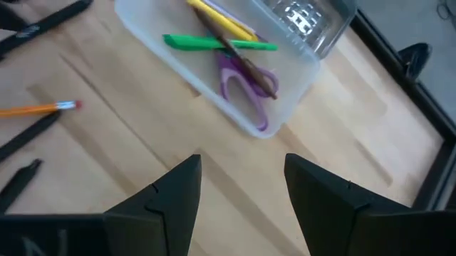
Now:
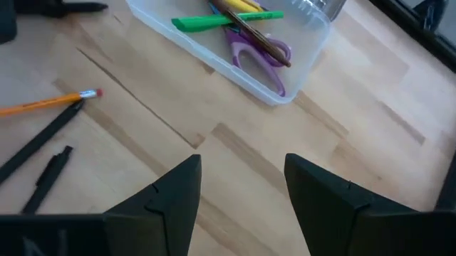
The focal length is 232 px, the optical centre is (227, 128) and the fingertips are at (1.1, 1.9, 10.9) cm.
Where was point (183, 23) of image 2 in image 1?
[174, 40]
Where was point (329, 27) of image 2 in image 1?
[319, 64]
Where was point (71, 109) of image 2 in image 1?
[45, 120]
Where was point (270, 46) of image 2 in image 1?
[259, 77]
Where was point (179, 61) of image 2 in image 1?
[165, 79]
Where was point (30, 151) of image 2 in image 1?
out of view
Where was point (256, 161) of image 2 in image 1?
[231, 189]
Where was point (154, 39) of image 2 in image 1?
[142, 52]
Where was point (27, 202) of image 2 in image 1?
out of view
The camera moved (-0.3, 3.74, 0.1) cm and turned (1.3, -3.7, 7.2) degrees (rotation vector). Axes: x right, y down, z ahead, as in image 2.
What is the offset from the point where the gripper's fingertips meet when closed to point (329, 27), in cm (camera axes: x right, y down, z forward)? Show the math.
Match in image 1: (319, 64)
Lens distortion: small
With the camera's turn undone = (319, 64) rotated by (-1.3, 3.7, -7.2) degrees = (327, 56)
Shift in y = 56 - 27 = 29 px
Pixels from centre = 56 - 128 = -72 px
Depth = (focal length * move down - pixels from centre * move ahead) / shift = (232 * 3.74 - (-72) * 0.1) / 29 = (867.68 - (-7.2)) / 29 = 874.88 / 29 = 30.2 cm
Right of the camera ~ 13.4 cm
Down from the camera ~ -13.3 cm
From the fingertips = (right, down, depth) - fingertips = (13.4, -13.3, 30.2) - (1.1, 1.9, 10.9) = (12.3, -15.2, 19.3) cm
If I closed now, would that point be between the fingertips? no
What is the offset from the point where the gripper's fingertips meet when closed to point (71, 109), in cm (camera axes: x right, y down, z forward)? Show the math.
Match in image 1: (45, 120)
Lens distortion: small
With the camera's turn undone = (45, 120) rotated by (-1.3, 3.7, -7.2) degrees = (69, 146)
Shift in y = 146 - 109 = 37 px
Pixels from centre = 146 - 128 = 18 px
Depth = (focal length * move down - pixels from centre * move ahead) / shift = (232 * 3.74 - 18 * 0.1) / 37 = (867.68 - 1.8) / 37 = 865.88 / 37 = 23.4 cm
Right of the camera ~ -15.9 cm
Down from the camera ~ -2.0 cm
From the fingertips = (right, down, depth) - fingertips = (-15.9, -2.0, 23.4) - (1.1, 1.9, 10.9) = (-17.0, -3.9, 12.5) cm
If I closed now, would that point be between the fingertips? no
